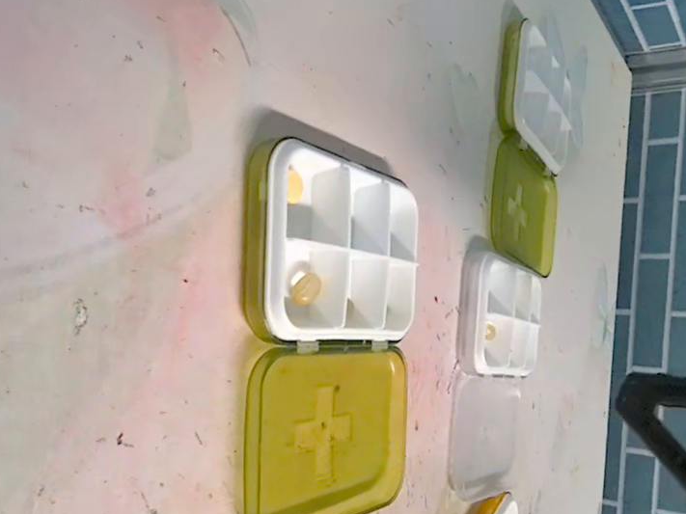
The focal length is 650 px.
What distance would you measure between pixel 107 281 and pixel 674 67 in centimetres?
70.5

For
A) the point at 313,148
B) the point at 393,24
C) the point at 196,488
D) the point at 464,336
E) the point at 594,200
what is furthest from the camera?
the point at 594,200

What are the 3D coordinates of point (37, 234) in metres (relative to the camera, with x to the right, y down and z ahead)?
(-0.077, -0.003, 0.189)

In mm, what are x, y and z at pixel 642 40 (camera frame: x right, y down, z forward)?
(331, -221, 700)

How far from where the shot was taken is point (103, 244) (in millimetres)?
203

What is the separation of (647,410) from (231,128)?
18.6 cm

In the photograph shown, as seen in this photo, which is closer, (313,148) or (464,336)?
(313,148)

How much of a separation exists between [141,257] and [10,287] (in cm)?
3.8

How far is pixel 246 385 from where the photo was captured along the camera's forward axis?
24.8cm

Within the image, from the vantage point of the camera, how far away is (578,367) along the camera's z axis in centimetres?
57.0

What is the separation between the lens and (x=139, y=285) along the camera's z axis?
0.694 feet

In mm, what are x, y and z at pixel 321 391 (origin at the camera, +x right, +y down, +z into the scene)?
(-7, 52, 265)

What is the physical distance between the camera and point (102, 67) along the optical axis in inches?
8.09

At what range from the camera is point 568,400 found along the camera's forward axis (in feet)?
1.814

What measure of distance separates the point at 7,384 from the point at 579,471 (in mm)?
541

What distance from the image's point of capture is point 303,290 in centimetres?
25.0

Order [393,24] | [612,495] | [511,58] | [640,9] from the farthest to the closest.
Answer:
[612,495] > [640,9] > [511,58] > [393,24]

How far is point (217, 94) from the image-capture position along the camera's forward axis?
0.238 meters

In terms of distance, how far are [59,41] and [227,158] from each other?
0.060 meters

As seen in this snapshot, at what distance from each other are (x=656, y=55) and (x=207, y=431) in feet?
2.251

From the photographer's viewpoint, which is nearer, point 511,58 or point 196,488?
point 196,488

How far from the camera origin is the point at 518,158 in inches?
16.74
